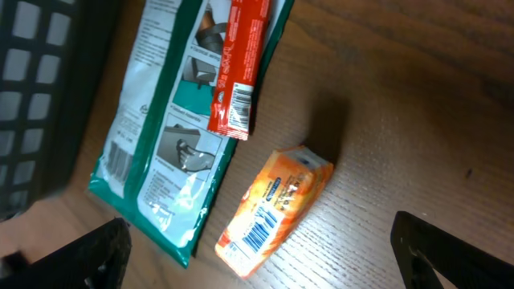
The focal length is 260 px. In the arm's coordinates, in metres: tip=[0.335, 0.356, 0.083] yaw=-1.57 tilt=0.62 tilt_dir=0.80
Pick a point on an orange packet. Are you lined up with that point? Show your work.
Orange packet: pixel (284, 191)
Spot straight below the gripper: (291, 212)
Gap right in the image ~ -0.004 m
Gap up in the image ~ 0.010 m
Image right, in the arm's axes = (cos(yaw), sin(yaw)) = (cos(-1.57), sin(-1.57)) = (0.001, -1.000)
Image up, in the arm's axes = (-sin(yaw), cos(yaw)) = (1.000, 0.001)
Move = gap right * image right + gap up * image up = -0.004 * (0.001, -1.000) + 0.010 * (1.000, 0.001) = (0.010, 0.004) m
Target = tip + move = (0.335, 0.356) + (0.010, 0.004) = (0.345, 0.360) m
Distance to move = sqrt(0.010**2 + 0.004**2) = 0.011 m
Lined up (within 0.02 m)? 0.011 < 0.02, so yes
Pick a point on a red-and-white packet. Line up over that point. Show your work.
Red-and-white packet: pixel (229, 121)
Spot straight below the gripper: (291, 212)
Gap right in the image ~ -0.061 m
Gap up in the image ~ 0.049 m
Image right, in the arm's axes = (cos(yaw), sin(yaw)) = (cos(-1.57), sin(-1.57)) = (0.001, -1.000)
Image up, in the arm's axes = (-sin(yaw), cos(yaw)) = (1.000, 0.001)
Move = gap right * image right + gap up * image up = -0.061 * (0.001, -1.000) + 0.049 * (1.000, 0.001) = (0.049, 0.061) m
Target = tip + move = (0.335, 0.356) + (0.049, 0.061) = (0.384, 0.417) m
Distance to move = sqrt(0.049**2 + 0.061**2) = 0.078 m
Lined up before the move (within 0.02 m)? 0.078 >= 0.02, so no
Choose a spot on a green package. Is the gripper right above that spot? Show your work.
Green package: pixel (163, 161)
Spot straight below the gripper: (291, 212)
Gap right in the image ~ -0.124 m
Gap up in the image ~ 0.018 m
Image right, in the arm's axes = (cos(yaw), sin(yaw)) = (cos(-1.57), sin(-1.57)) = (0.001, -1.000)
Image up, in the arm's axes = (-sin(yaw), cos(yaw)) = (1.000, 0.001)
Move = gap right * image right + gap up * image up = -0.124 * (0.001, -1.000) + 0.018 * (1.000, 0.001) = (0.018, 0.124) m
Target = tip + move = (0.335, 0.356) + (0.018, 0.124) = (0.353, 0.480) m
Distance to move = sqrt(0.018**2 + 0.124**2) = 0.125 m
Lined up (within 0.02 m)? 0.125 >= 0.02, so no
